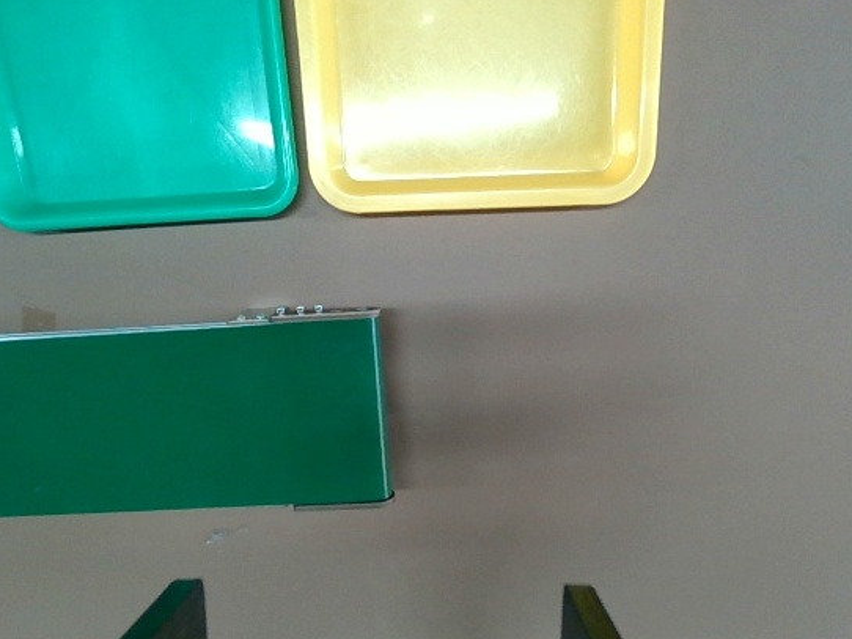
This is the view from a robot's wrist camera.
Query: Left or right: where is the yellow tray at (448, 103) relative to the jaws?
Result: right
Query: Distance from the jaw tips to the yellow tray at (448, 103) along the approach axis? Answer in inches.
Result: 13.5 in
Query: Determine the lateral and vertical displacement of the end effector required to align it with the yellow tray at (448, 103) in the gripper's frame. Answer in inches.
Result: right: 1.1 in / up: 9.4 in
